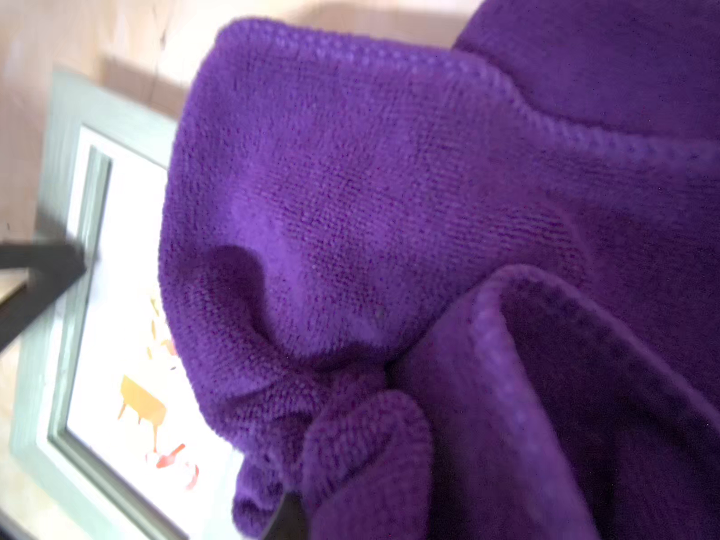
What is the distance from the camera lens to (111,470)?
0.516 feet

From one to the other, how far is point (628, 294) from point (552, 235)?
0.03 m

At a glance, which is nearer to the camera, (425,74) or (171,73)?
(425,74)

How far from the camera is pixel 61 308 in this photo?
15.1 centimetres

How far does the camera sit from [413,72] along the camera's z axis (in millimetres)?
82

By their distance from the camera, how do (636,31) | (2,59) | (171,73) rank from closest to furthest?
(636,31)
(171,73)
(2,59)

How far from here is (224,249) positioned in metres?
0.09

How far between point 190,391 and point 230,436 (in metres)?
0.06

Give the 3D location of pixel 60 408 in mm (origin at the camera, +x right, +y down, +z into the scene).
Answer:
(-174, 75, 164)

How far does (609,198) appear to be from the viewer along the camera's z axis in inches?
3.39

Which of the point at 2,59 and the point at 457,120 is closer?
the point at 457,120

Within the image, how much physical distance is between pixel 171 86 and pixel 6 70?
12.7cm

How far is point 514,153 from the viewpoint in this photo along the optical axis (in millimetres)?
85

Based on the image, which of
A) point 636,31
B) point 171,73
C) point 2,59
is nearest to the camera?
point 636,31

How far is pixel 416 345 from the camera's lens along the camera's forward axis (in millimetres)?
86

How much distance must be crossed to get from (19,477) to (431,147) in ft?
1.07

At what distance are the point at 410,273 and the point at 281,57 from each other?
2.64 inches

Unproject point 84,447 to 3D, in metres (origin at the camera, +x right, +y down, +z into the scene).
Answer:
(-0.157, 0.094, 0.163)

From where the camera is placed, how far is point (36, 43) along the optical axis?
144 millimetres

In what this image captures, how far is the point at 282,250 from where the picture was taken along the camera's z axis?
3.58 inches

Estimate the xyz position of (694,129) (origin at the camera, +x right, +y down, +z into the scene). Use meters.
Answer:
(0.084, -0.033, 0.081)

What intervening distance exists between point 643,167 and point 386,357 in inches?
3.22

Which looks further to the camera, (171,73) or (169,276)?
(171,73)
